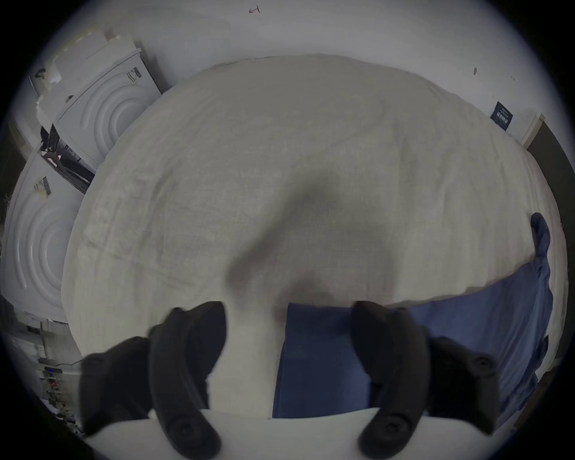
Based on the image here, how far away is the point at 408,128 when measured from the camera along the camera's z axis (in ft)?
0.619

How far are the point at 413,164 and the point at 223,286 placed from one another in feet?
0.808

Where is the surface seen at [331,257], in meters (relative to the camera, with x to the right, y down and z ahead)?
(0.035, 0.021, 0.135)

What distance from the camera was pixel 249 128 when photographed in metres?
0.214

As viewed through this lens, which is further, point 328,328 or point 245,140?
point 245,140

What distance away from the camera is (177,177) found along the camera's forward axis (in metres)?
0.196

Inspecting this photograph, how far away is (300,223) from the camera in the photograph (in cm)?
14.9

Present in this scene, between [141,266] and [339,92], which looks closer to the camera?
[141,266]

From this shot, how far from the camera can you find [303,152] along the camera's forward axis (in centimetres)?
18.1

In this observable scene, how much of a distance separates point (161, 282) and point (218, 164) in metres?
0.153

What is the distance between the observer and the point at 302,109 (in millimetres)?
220

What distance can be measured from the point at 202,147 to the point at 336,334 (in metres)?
0.278

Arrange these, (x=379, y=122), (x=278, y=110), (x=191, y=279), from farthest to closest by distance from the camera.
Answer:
(x=278, y=110)
(x=379, y=122)
(x=191, y=279)

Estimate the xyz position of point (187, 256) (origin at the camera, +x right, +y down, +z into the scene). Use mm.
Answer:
(-100, 26, 151)

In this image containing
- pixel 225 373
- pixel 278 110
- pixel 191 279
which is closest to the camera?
pixel 225 373

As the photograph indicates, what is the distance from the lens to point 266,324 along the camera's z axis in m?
0.121

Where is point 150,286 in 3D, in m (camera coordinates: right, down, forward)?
(-0.154, 0.062, 0.143)

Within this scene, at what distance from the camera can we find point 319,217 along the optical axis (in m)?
0.149

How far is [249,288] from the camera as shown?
13.3 centimetres

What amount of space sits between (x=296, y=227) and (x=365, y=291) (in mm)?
80

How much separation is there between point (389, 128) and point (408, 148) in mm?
43

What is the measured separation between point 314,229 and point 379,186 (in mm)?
84
